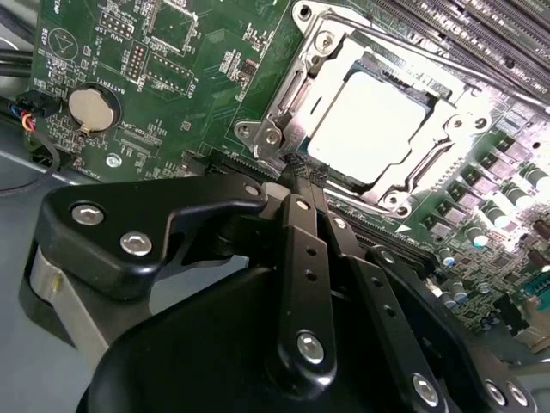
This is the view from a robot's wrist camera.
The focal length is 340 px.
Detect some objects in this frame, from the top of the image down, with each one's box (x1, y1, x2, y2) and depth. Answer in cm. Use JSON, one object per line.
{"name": "green motherboard", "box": [33, 0, 550, 330], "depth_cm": 14.9}
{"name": "black cable", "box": [0, 64, 32, 77], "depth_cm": 15.9}
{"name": "black cable", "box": [0, 132, 61, 198], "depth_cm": 14.9}

